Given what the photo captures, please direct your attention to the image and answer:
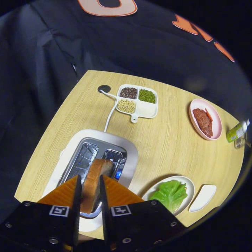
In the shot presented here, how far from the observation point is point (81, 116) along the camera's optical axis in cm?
39.8

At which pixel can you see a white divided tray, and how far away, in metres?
(147, 109), 0.407 metres

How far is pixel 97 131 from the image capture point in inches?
7.46

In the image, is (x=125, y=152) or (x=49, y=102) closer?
(x=125, y=152)

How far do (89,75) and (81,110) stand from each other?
263 mm

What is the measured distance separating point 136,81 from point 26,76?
0.620 m

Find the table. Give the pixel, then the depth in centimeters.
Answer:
(168, 147), 36.2 centimeters

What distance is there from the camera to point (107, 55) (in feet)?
1.912

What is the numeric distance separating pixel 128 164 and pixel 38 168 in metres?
0.333

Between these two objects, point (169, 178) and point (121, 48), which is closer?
point (169, 178)

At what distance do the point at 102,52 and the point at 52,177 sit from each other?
754 millimetres

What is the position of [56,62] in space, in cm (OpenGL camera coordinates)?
(-40.6, 49.7, -54.4)

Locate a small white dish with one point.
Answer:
(202,197)

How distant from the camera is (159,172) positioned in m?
0.318

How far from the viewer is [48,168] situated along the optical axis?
0.951 feet

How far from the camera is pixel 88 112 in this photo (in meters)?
0.407

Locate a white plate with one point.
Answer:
(187, 183)

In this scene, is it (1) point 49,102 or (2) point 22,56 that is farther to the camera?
(1) point 49,102

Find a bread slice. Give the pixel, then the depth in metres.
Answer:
[95, 178], 0.111 metres

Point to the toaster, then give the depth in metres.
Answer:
(105,154), 0.177 metres

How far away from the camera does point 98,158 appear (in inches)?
6.85

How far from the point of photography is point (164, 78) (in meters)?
0.581

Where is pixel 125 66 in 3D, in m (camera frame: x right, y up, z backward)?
(0.023, 0.416, -0.622)
